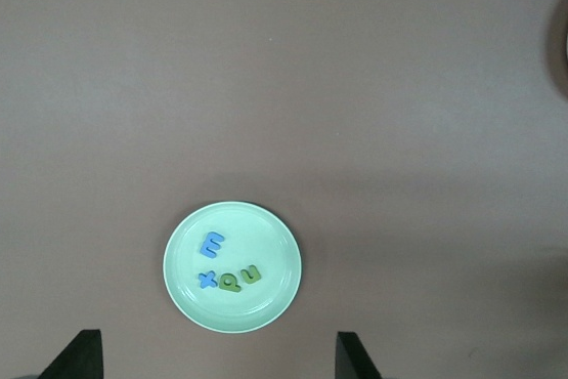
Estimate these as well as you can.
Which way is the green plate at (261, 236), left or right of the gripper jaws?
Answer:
Right
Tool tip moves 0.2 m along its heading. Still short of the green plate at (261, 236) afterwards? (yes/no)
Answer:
Yes
